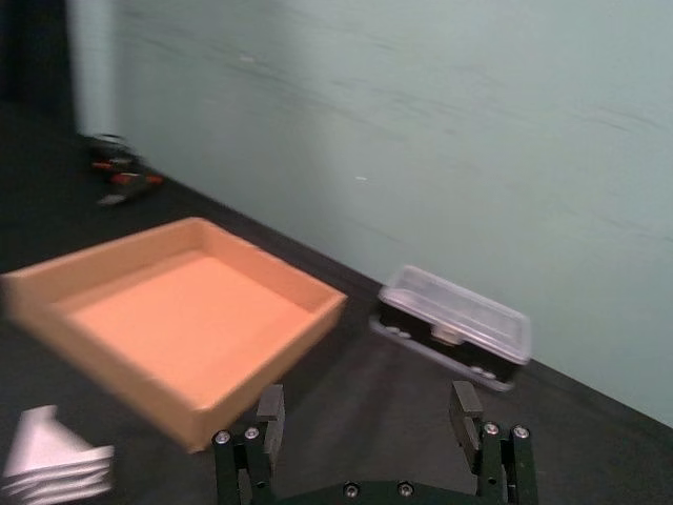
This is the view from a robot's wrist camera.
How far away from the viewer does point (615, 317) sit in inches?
26.3 inches.
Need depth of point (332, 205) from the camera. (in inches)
33.6 inches.
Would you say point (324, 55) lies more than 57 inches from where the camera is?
No.
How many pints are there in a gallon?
There are eight pints in a gallon.
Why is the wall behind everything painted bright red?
The wall isn't red; it's a pale blue-green.
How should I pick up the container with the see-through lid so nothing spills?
Keep it level and latched.
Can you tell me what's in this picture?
A robot gripper faces a dark surface holding an empty open tray, a clear-lidded case, a silvery object and some dark and orange items near a pale wall.
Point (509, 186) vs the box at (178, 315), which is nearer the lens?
The box at (178, 315).
